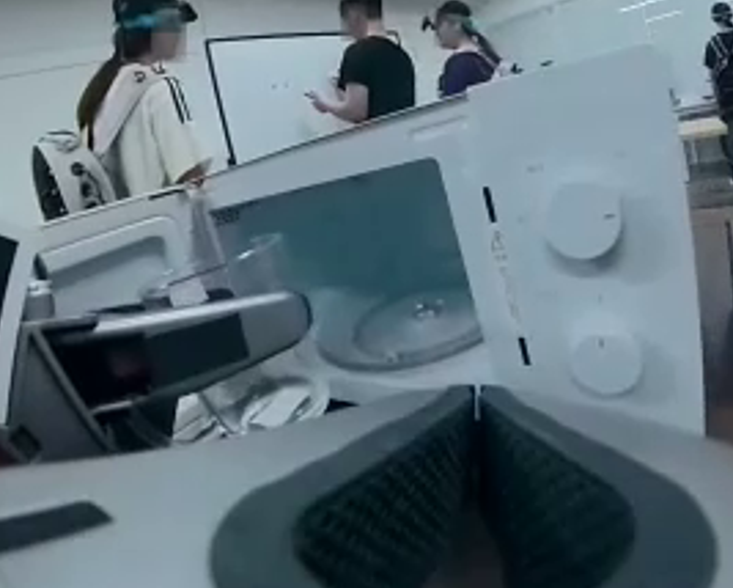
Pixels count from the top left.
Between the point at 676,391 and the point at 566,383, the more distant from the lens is the point at 566,383.
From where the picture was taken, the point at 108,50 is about 2721 millimeters away.
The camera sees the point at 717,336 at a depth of 308 millimeters.
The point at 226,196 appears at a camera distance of 403 millimeters.
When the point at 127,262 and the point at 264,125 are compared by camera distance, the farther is the point at 264,125.
